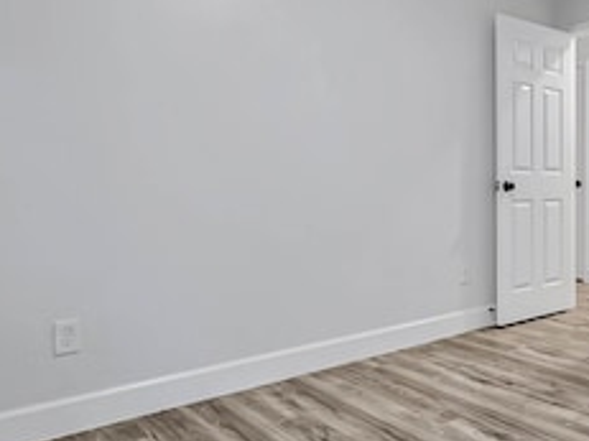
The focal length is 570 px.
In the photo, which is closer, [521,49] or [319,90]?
[319,90]

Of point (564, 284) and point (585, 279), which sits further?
point (585, 279)

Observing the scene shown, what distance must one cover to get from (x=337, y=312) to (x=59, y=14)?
1833 millimetres

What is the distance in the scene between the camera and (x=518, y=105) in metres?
3.67

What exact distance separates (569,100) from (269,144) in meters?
2.45

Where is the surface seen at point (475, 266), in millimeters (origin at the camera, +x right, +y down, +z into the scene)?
(1257, 314, 3669)

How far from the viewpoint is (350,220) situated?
320cm

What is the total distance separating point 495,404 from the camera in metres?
2.39

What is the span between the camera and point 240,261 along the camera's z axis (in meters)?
2.92

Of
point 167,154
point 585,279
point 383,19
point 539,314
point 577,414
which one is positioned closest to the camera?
point 577,414

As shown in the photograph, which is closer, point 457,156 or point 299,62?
point 299,62

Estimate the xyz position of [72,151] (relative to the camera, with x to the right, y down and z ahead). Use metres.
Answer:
(-0.79, -0.28, 2.59)

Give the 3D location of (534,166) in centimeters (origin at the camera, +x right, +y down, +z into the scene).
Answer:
(174, -39, 376)

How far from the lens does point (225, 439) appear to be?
239cm

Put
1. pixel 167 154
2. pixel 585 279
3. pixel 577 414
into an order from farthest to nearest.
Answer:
pixel 585 279
pixel 167 154
pixel 577 414

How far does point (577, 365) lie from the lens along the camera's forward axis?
2.76m

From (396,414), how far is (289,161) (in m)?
1.34

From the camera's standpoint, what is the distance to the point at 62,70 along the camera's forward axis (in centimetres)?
255

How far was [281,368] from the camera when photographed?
9.86ft

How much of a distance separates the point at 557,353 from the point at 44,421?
2.42 metres

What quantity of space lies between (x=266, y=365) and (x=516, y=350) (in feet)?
4.60

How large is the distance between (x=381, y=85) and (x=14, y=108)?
171 centimetres

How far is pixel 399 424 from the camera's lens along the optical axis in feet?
7.58
